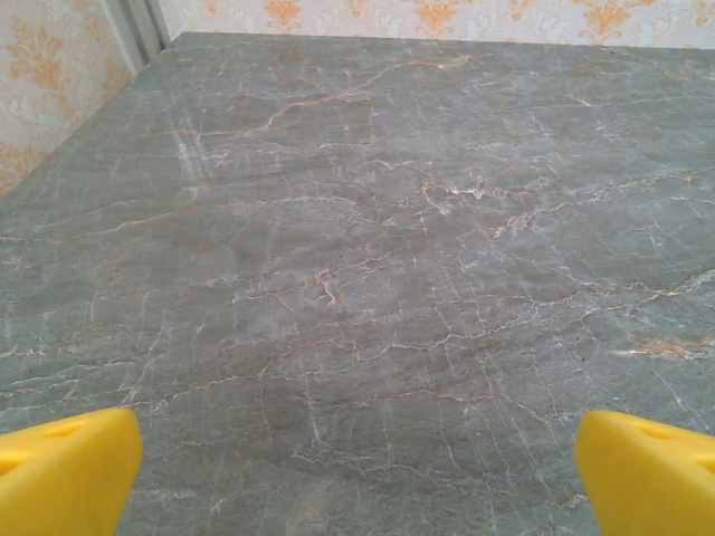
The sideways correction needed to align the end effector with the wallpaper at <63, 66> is 250 millimeters left.
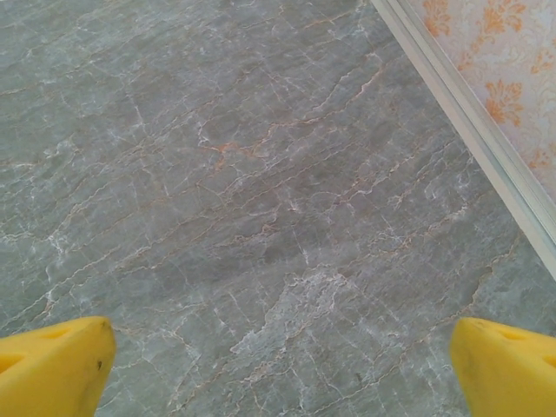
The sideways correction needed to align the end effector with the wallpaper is 221 millimeters right.
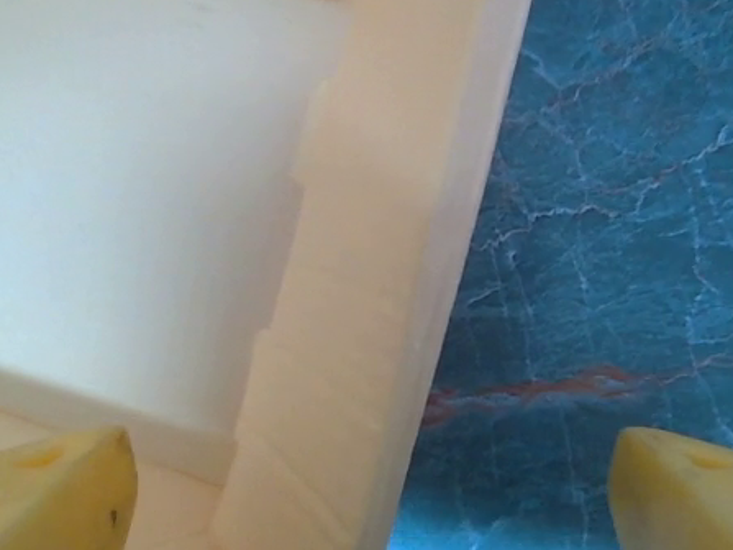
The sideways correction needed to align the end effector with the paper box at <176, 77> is 41 millimeters left.
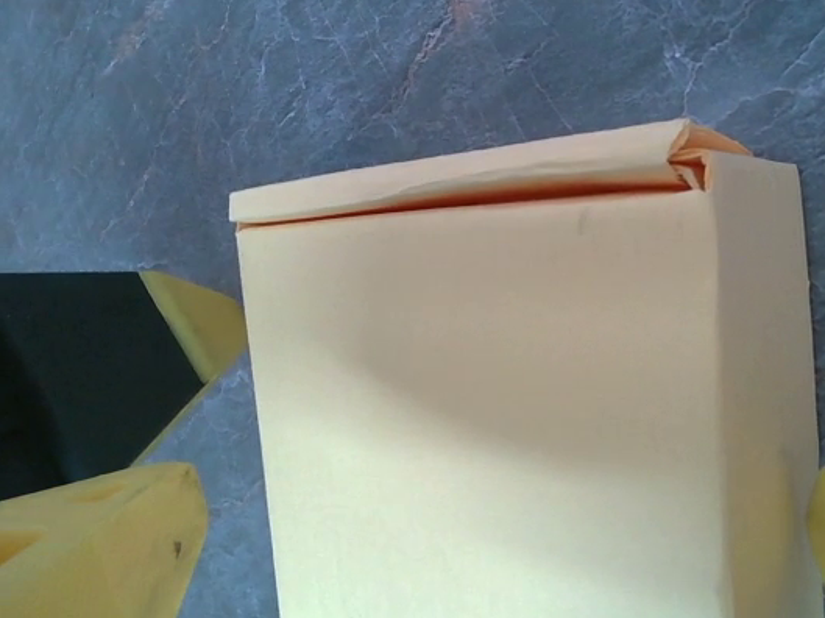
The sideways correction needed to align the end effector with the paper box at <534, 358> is 4 millimeters right.
